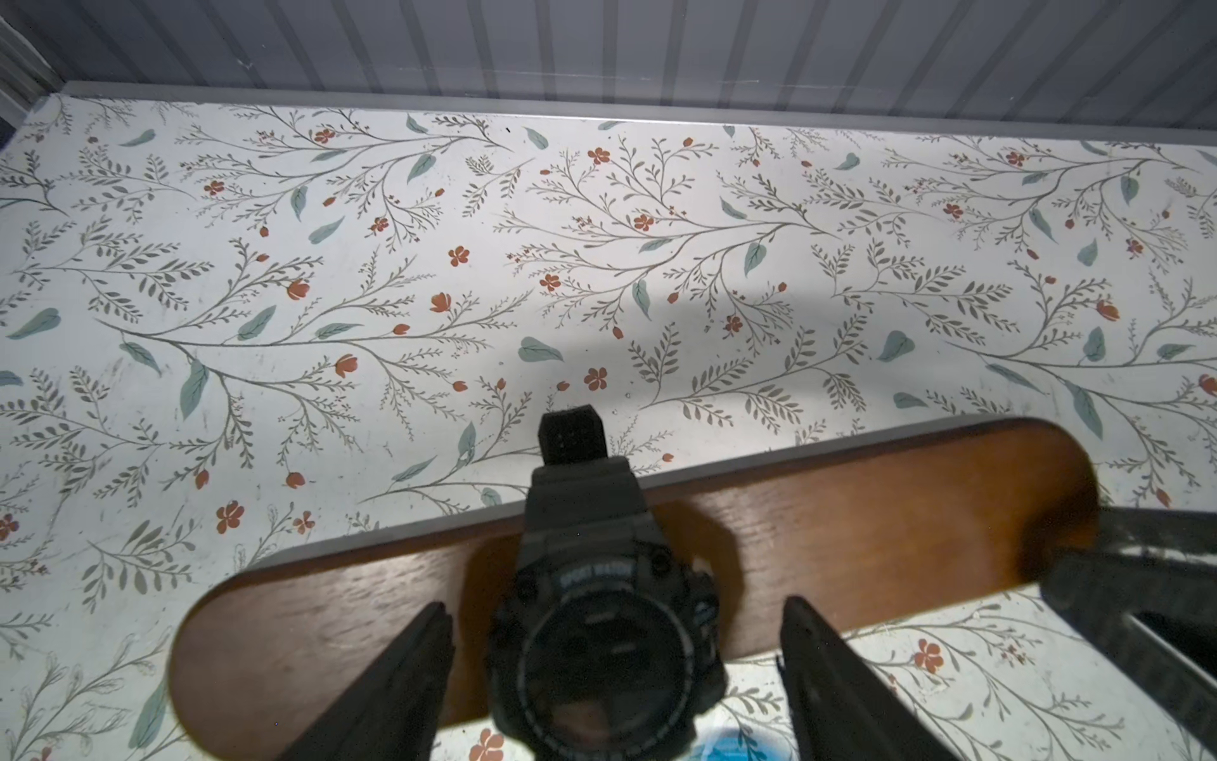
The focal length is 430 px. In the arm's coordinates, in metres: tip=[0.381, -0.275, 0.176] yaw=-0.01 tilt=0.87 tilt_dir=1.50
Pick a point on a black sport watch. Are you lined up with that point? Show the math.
Black sport watch: pixel (606, 672)
Going straight down, the gripper lands at: (608, 621)
Error right in the image ≈ 0.000 m
Error up in the image ≈ -0.009 m
Image right, in the arm's axes = (cos(yaw), sin(yaw)) = (cos(-0.01), sin(-0.01)) = (1.000, -0.010)
Image up, in the arm's axes = (-sin(yaw), cos(yaw)) = (0.010, 1.000)
Move = error right × image right + error up × image up = 0.000 × (1.000, -0.010) + (-0.009) × (0.010, 1.000) = (0.000, -0.009) m
Goal = tip + move = (0.381, -0.275) + (0.000, -0.009) = (0.381, -0.284) m
Length of the move = √(0.000² + (-0.009)²) = 0.009 m
Lined up (within 0.02 m)? 0.009 < 0.02, so yes
